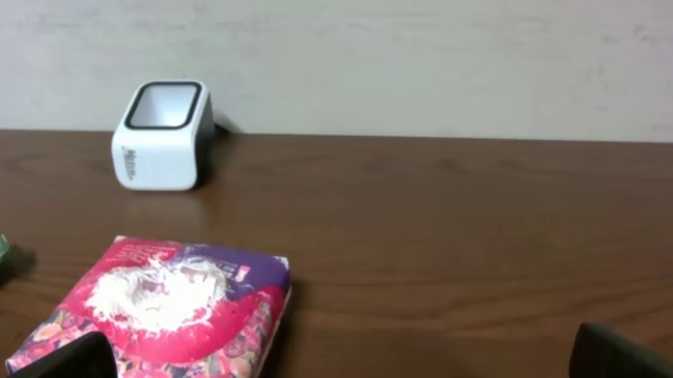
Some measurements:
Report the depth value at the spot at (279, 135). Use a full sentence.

The camera sees the spot at (279, 135) at a depth of 62.0 cm.

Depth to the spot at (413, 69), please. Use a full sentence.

The spot at (413, 69) appears at a camera distance of 56.2 cm.

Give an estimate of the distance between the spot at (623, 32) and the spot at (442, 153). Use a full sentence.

Taking depth into account, the spot at (623, 32) and the spot at (442, 153) are 24.3 cm apart.

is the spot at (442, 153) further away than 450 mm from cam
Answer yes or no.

yes

